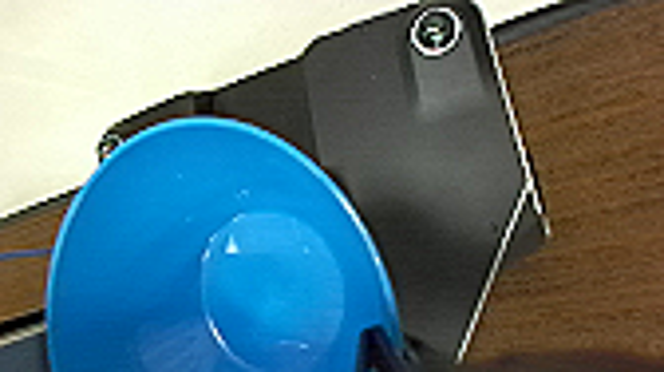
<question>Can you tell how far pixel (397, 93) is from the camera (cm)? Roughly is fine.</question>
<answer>43 cm</answer>
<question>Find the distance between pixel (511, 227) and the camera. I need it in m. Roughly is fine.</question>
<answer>0.36 m</answer>
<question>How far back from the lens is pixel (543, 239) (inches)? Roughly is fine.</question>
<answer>16 in</answer>
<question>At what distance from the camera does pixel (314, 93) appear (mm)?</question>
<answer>473 mm</answer>
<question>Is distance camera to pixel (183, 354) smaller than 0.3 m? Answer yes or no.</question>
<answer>yes</answer>
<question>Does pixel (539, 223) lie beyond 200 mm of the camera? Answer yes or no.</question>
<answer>yes</answer>
